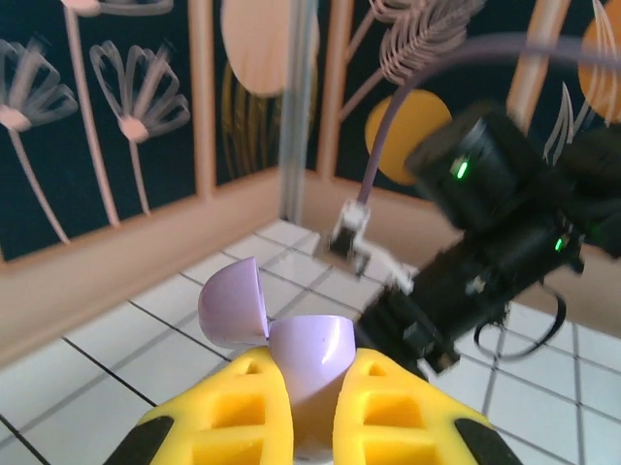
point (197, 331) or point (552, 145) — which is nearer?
point (197, 331)

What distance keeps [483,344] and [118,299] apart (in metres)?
0.557

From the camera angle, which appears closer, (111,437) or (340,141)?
(111,437)

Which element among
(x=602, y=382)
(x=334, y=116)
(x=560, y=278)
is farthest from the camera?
(x=334, y=116)

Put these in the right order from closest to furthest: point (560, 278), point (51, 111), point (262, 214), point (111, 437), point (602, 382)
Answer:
point (111, 437) → point (51, 111) → point (602, 382) → point (560, 278) → point (262, 214)

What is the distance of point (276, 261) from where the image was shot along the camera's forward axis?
72.7cm

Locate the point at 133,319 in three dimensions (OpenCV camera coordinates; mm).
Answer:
(-252, 122, 549)

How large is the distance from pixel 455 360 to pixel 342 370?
7.43 inches

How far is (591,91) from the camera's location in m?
0.577

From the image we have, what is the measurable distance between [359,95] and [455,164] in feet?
1.946

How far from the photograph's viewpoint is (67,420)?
0.400m

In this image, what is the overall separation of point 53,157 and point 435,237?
0.662m

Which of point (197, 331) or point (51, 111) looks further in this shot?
point (197, 331)

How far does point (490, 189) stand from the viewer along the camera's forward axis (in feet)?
0.760

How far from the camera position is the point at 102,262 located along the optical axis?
0.560 metres

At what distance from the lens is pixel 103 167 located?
0.520 m

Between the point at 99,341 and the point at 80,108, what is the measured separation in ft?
0.987

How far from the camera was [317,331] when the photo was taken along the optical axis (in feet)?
0.272

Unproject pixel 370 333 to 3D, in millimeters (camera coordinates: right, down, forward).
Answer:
(40, 65, 252)

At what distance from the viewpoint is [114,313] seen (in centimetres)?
55.5

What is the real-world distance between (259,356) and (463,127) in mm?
205

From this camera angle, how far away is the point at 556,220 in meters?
0.242

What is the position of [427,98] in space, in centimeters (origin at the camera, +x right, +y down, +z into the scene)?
(21.9, -25.2, 70.5)
